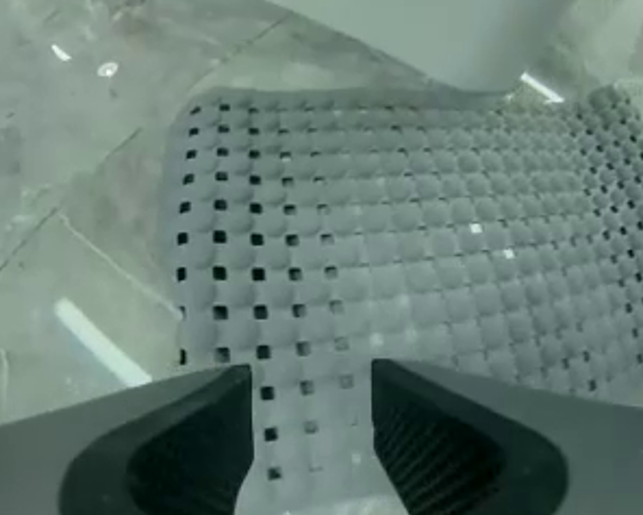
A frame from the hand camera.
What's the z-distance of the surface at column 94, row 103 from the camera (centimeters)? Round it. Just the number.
29
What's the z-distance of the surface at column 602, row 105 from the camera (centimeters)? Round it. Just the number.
39
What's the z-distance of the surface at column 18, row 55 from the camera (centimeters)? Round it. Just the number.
29
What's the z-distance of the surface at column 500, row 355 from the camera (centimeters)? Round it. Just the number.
26
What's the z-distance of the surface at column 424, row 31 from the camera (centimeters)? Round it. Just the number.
31
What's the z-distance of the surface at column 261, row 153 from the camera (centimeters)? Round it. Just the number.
29
